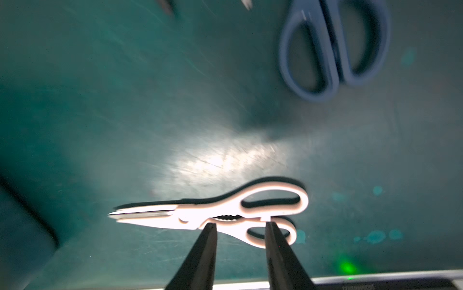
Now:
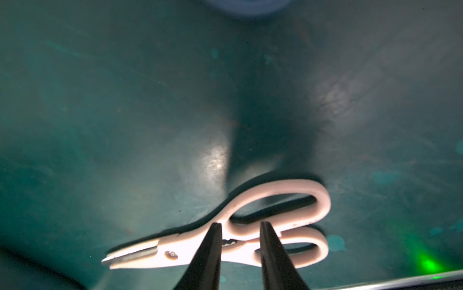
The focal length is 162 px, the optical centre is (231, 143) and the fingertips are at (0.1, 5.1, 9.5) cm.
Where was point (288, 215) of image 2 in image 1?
[277, 205]
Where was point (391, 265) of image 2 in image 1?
[328, 261]
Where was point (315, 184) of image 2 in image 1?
[301, 189]
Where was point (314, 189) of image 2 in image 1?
[300, 192]
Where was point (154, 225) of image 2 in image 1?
[174, 193]
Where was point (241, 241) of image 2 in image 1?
[243, 218]
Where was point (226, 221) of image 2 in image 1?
[238, 202]
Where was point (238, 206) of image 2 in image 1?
[249, 193]
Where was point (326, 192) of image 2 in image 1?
[306, 196]
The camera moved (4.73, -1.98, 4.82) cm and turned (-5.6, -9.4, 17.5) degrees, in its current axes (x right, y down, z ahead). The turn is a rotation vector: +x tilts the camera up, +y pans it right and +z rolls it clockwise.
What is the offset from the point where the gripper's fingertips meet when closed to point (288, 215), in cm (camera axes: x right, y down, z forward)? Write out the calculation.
Match in image 1: (277, 205)
Lens distortion: small
Corrected for the turn = (277, 205) rotated by (5.6, 9.4, -17.5) degrees = (321, 170)
Shift in y = 170 - 215 = -45 px
Pixels from centre = 170 - 143 = 27 px
Depth = (focal length · move down - pixels from centre · move ahead) / shift = (162 · (-1.98) - 27 · 4.82) / (-45) = (-320.76 - 130.14) / (-45) = -450.9 / (-45) = 10.0 cm
Right of the camera ≈ 3.5 cm
Down from the camera ≈ 4.1 cm
From the fingertips = (right, down, depth) - fingertips = (3.5, 4.1, 10.0) - (0.1, 5.1, 9.5) = (3.4, -1.0, 0.5) cm
Between the fingers? maybe
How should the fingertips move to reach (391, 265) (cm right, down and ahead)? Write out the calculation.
Match in image 1: (328, 261)
Lens distortion: small
Corrected for the turn = (328, 261) rotated by (5.6, 9.4, -17.5) degrees = (394, 212)
Shift in y = 212 - 265 = -53 px
Pixels from centre = 212 - 143 = 69 px
Depth = (focal length · move down - pixels from centre · move ahead) / shift = (162 · (-1.98) - 69 · 4.82) / (-53) = (-320.76 - 332.58) / (-53) = -653.34 / (-53) = 12.3 cm
Right of the camera ≈ 12.1 cm
Down from the camera ≈ 8.6 cm
From the fingertips = (right, down, depth) - fingertips = (12.1, 8.6, 12.3) - (0.1, 5.1, 9.5) = (12.0, 3.5, 2.8) cm
Between the fingers? no
